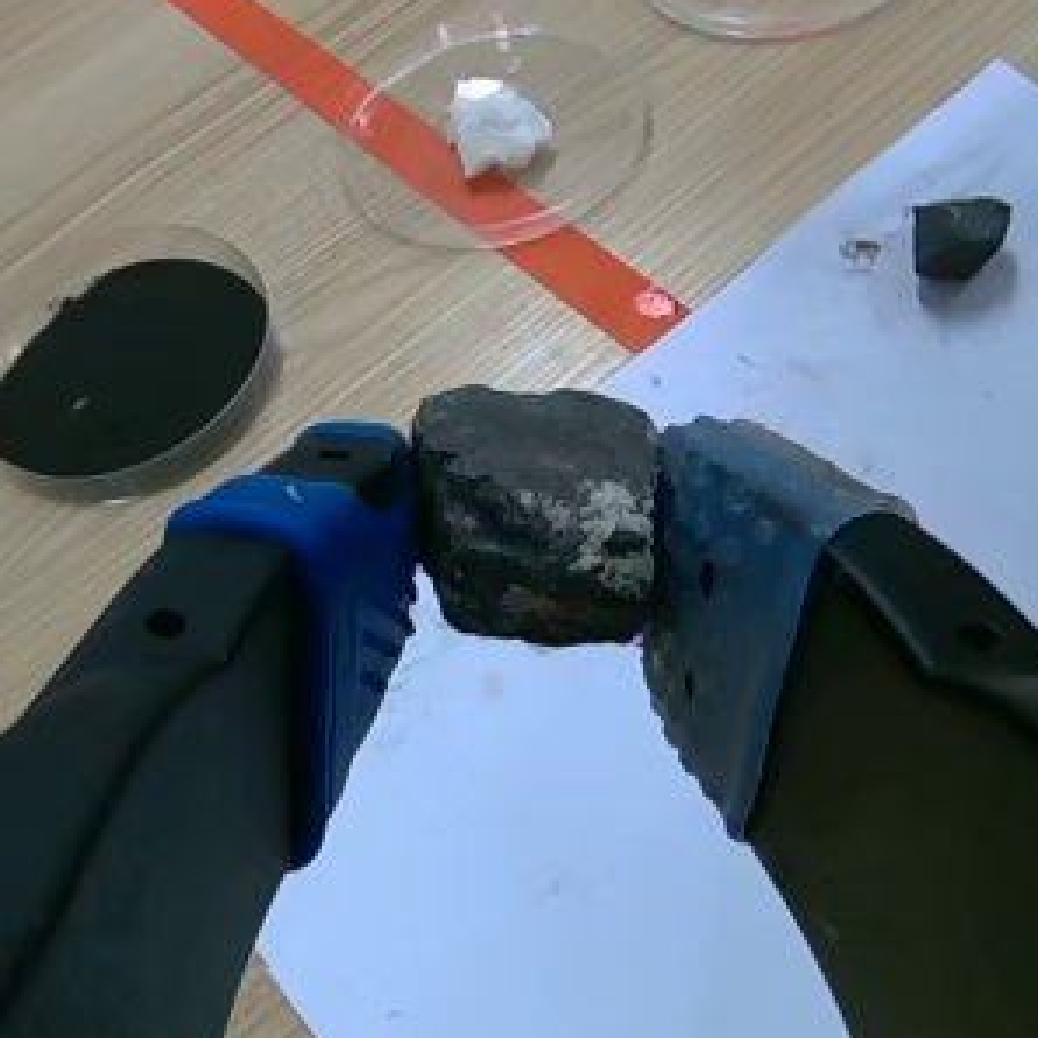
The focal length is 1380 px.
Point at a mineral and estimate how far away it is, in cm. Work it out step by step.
Location: (539, 501)
Edges: (536, 396), (536, 641)
Size in the image = 641 − 396 = 245 px
Actual size ≈ 2.6 cm
Depth = focal length × actual size / size in the image = 1380 × 2.6 / 245 = 14.6 cm
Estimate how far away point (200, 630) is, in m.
0.10
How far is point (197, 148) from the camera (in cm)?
42.2
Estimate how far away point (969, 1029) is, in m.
0.10
